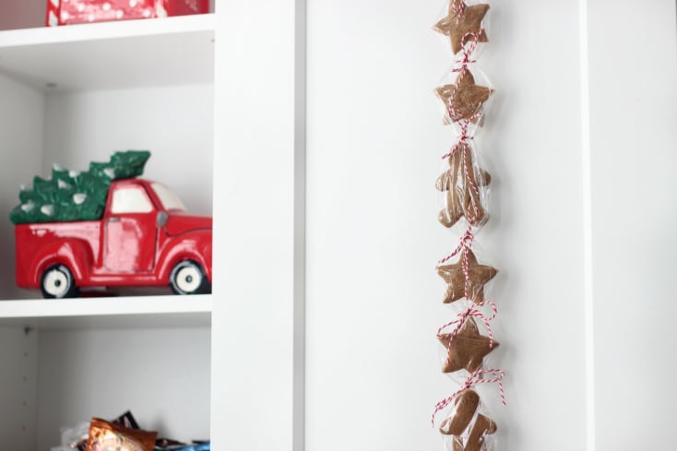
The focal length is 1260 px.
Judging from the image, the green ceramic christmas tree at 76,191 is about 20 cm long.
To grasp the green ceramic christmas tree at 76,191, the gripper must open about 7 cm.
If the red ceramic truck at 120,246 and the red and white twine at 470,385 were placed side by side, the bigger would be the red ceramic truck.
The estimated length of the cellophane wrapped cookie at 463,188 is 10 cm.
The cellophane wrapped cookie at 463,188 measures 6 cm across.
